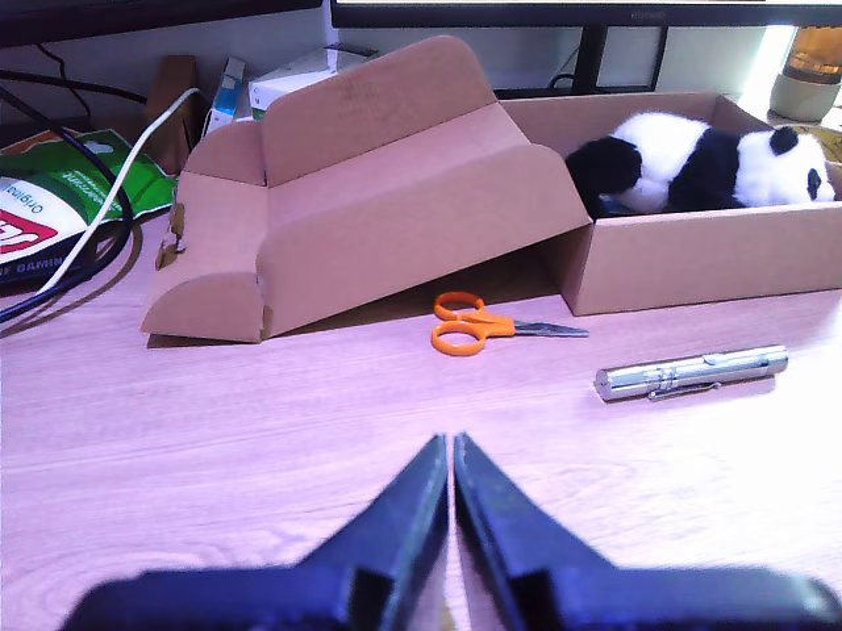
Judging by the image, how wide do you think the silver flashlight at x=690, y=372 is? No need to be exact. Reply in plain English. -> The width of the silver flashlight at x=690, y=372 is 2 centimetres.
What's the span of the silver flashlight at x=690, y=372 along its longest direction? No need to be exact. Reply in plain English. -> Measured along its longest side, the silver flashlight at x=690, y=372 is about 11 centimetres.
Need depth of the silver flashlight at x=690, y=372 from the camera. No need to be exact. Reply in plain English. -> The estimated depth of the silver flashlight at x=690, y=372 from the camera is 32 centimetres.
